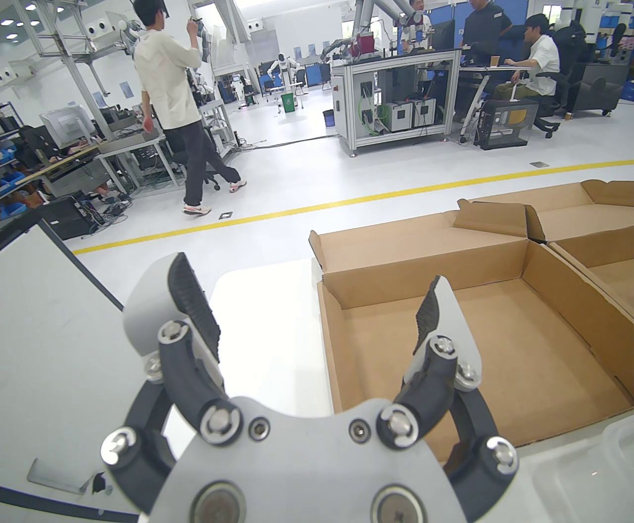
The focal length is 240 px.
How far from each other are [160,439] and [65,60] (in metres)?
4.649

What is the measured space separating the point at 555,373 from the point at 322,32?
22.511ft

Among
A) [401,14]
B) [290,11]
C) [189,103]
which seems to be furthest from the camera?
[290,11]

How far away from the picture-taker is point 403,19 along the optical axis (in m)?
2.328

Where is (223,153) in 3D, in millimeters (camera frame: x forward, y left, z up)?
(3351, 1223, 1589)

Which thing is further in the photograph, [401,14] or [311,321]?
[401,14]

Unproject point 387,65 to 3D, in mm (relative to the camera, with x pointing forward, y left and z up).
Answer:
(2320, -802, 2034)

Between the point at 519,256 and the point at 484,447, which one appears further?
the point at 519,256

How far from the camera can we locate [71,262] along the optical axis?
437 mm

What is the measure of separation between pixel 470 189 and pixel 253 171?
240.0 cm

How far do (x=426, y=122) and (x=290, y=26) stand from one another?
4.438 m

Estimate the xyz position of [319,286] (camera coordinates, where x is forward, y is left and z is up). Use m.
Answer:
(0.327, -0.015, -0.029)

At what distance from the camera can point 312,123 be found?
422.2cm

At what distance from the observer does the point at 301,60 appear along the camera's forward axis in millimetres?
5310

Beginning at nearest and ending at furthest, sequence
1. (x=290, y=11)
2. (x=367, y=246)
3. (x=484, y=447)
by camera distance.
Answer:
(x=484, y=447) < (x=367, y=246) < (x=290, y=11)

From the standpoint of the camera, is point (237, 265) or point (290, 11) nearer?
point (237, 265)

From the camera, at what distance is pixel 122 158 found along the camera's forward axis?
3.170 metres

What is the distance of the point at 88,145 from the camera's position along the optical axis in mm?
3061

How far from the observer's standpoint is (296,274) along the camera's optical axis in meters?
0.471

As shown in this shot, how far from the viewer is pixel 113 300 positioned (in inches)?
20.41

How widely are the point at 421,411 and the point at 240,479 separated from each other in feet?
0.159

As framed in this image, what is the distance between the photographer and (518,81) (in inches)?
87.81

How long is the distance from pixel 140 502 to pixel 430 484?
0.228 feet
